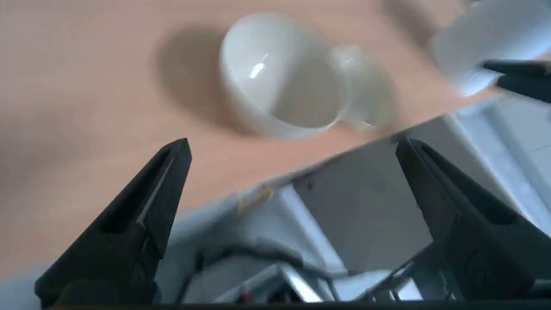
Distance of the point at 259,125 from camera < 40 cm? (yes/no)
yes
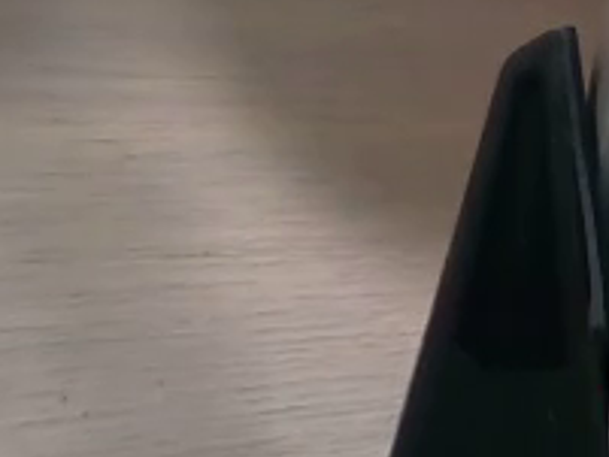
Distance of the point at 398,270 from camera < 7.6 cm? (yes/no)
no
